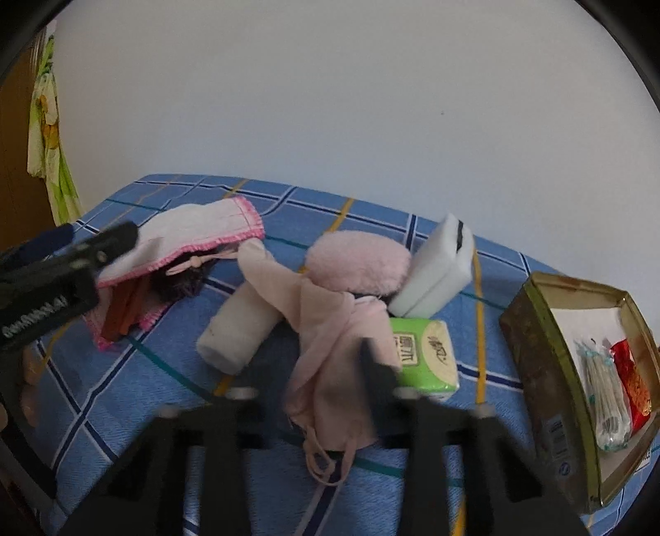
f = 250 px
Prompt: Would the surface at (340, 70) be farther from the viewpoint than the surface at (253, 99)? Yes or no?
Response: No.

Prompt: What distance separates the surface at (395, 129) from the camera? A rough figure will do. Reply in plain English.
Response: The surface at (395, 129) has a depth from the camera of 26 centimetres.

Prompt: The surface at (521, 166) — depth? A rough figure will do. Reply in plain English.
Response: Relative to the camera, the surface at (521, 166) sits at a depth of 22 centimetres.

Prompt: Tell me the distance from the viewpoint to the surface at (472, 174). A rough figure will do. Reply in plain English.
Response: Relative to the camera, the surface at (472, 174) sits at a depth of 26 centimetres.

